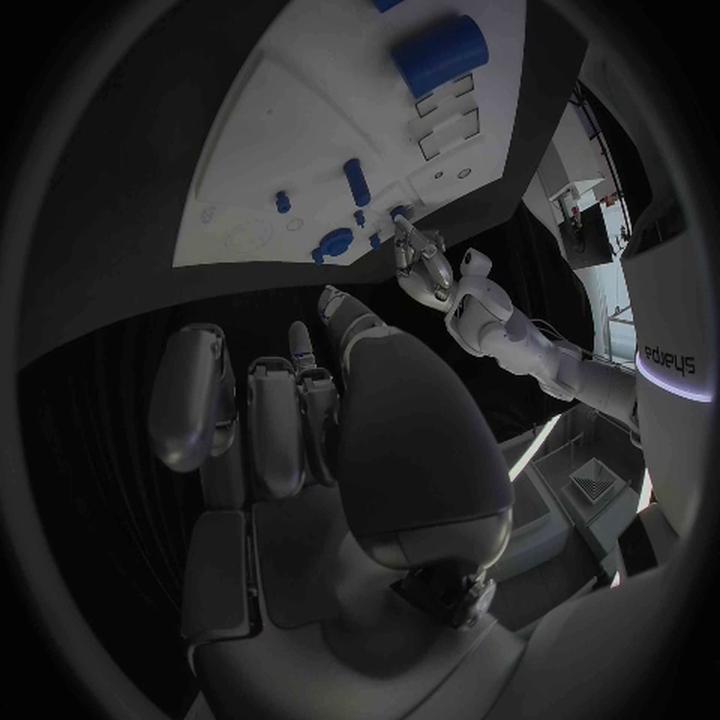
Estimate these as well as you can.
deeper of the spot at 455,159 and the spot at 513,261:
the spot at 513,261
Euclidean the spot at 243,203–the spot at 455,159:
258 millimetres
the spot at 528,290 distance to camera:
1128 millimetres
distance between the spot at 251,201 and the spot at 528,290:
1716 millimetres
estimated 3D distance, the spot at 524,387 to the spot at 513,261:
715 millimetres
measured depth of the spot at 243,203:
145 millimetres
depth reading for the spot at 251,201:
149 millimetres
